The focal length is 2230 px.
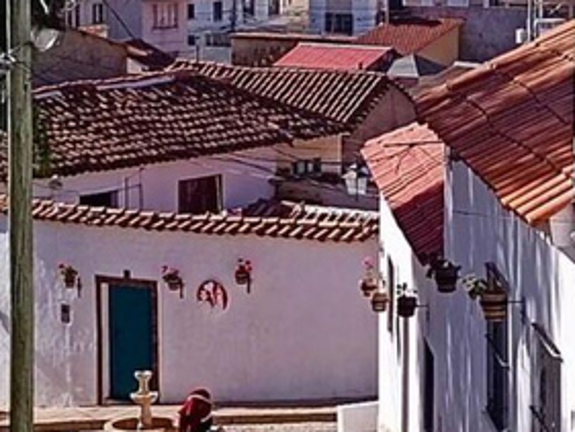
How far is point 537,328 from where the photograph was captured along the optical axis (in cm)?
1503

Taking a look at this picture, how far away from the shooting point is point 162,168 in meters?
32.7

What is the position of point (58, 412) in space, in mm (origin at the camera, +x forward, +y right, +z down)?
(28959, -2937, 2525)

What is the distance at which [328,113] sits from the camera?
37.1m

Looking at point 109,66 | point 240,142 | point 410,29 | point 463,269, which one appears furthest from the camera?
point 410,29

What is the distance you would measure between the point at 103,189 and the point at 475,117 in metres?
15.4

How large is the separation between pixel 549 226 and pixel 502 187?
2.87 feet

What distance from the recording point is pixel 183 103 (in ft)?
113

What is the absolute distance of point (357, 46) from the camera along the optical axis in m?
49.8

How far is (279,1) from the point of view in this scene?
76.6m

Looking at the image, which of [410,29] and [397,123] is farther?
[410,29]

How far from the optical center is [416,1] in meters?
74.9

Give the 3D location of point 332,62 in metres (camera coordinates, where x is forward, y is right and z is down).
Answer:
(48.02, 0.97, -3.30)

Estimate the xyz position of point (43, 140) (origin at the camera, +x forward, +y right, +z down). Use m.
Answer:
(23.05, -2.48, -0.77)

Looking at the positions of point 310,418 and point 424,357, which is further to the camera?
point 310,418

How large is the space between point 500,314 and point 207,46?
48.6 meters

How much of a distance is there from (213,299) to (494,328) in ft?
40.8

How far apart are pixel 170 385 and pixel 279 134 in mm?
5954

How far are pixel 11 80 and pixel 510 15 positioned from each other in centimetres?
4291

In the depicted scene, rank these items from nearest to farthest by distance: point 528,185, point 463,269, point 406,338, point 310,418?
point 528,185, point 463,269, point 406,338, point 310,418

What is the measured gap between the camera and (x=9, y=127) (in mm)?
14101

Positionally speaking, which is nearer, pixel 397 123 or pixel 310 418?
pixel 310 418

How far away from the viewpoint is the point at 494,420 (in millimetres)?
16985
